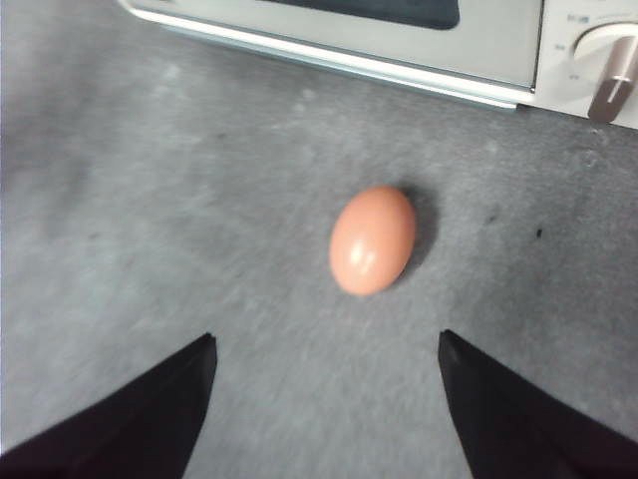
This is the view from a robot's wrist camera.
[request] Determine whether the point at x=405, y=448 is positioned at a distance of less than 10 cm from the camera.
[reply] no
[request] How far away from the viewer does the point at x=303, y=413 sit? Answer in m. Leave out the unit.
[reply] 0.252
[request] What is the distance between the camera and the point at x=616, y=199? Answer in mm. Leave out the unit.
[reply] 227
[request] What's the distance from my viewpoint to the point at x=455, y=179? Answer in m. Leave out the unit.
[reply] 0.257
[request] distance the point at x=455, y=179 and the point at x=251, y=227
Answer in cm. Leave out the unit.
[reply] 13.1
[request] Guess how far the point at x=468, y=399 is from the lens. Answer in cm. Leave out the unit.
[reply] 10.1
